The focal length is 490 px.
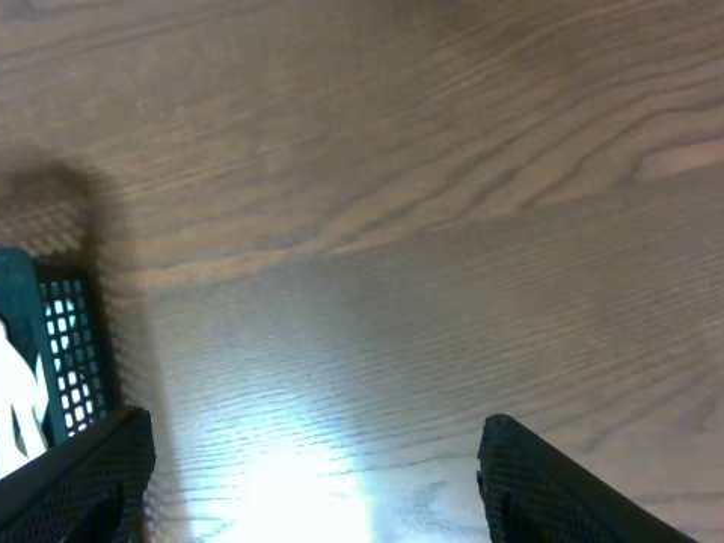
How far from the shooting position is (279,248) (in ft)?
1.18

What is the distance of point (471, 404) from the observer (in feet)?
1.19

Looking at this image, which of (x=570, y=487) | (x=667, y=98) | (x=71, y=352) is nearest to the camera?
(x=570, y=487)

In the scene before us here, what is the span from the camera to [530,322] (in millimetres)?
360

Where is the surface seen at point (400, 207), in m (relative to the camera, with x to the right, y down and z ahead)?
(0.027, -0.046, 0.357)

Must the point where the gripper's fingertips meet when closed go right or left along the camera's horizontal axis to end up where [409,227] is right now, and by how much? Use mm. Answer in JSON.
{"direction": "right", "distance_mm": 43}

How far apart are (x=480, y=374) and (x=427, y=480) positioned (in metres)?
0.09

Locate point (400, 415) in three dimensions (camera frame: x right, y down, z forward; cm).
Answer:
(2.7, 10.6, 36.4)

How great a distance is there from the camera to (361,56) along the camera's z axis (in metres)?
0.35

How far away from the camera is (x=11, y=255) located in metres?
0.28

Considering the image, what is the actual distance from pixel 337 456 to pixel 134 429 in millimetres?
304

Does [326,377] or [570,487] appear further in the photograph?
[326,377]

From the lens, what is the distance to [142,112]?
357 millimetres

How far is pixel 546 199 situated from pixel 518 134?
5.0 cm

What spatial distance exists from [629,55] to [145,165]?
35.3cm

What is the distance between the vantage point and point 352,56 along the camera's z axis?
353mm

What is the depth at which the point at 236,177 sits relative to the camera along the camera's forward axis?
358 mm

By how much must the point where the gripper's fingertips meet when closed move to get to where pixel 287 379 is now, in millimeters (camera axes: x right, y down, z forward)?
(-47, 47, 270)

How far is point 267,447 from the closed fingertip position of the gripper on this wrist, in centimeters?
29.7

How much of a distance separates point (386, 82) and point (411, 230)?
0.11 metres

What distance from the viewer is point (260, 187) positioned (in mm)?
359

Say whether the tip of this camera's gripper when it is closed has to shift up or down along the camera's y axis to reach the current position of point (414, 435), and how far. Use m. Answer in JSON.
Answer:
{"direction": "down", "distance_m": 0.086}

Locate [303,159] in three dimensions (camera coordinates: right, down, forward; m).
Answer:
(-0.043, -0.083, 0.357)

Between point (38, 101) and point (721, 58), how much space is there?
493 mm

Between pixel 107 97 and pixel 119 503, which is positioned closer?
pixel 119 503

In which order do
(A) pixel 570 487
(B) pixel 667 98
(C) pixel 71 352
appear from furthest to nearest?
(B) pixel 667 98 > (C) pixel 71 352 > (A) pixel 570 487
